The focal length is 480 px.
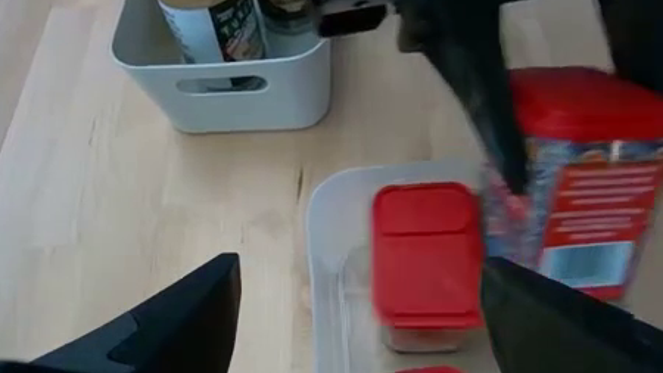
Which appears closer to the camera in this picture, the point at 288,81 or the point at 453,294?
the point at 453,294

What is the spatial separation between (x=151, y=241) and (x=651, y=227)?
0.320m

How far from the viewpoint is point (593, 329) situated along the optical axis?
0.071 m

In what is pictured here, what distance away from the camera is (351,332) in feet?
0.925

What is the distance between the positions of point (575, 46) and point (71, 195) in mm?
391

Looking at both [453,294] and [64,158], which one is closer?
[453,294]

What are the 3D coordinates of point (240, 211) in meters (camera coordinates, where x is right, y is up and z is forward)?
(-0.062, -0.017, 0.323)

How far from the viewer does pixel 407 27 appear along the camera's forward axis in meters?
0.180

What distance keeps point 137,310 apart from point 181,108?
0.867 ft

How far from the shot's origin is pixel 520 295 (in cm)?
8.9

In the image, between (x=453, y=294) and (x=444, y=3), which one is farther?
(x=453, y=294)

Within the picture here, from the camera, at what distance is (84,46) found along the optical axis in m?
0.408

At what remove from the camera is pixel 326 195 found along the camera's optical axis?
0.324m

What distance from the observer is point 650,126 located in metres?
0.155

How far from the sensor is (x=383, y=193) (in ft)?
0.741

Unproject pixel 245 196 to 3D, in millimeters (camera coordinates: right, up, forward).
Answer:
(-60, -7, 328)

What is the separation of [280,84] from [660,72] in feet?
0.626
